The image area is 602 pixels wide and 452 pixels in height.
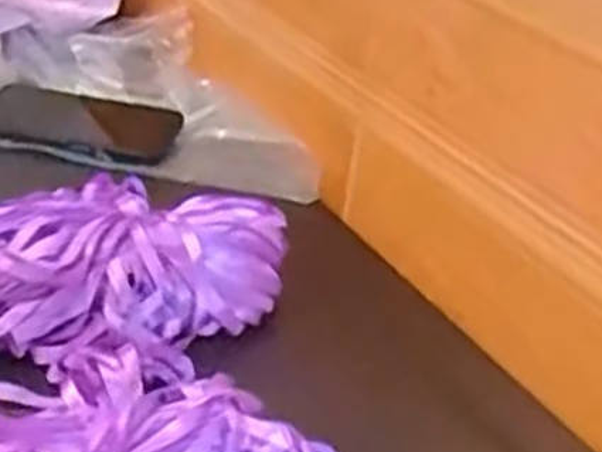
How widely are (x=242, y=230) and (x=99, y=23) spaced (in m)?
0.470

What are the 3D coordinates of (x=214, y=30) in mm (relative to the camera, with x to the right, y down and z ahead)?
(-81, -182, 967)

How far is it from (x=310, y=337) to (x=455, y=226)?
0.142 metres

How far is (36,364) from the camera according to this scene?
1.977 ft

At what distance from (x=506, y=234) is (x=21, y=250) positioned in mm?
306

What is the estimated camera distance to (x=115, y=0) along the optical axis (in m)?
1.039

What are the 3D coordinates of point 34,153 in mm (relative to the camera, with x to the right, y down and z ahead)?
(-220, -60, 844)

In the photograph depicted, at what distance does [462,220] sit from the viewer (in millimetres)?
713

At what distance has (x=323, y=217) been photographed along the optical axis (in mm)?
766

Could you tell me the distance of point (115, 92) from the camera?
0.909 metres

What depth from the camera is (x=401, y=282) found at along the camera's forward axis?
2.475 ft

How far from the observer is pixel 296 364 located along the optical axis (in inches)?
30.78

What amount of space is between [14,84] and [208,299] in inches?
14.75

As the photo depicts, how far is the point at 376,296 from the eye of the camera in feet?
2.504

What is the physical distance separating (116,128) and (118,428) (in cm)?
41.5

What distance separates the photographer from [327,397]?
2.557 ft

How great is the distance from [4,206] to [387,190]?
271 mm

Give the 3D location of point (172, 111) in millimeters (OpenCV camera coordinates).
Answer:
(-110, -98, 882)
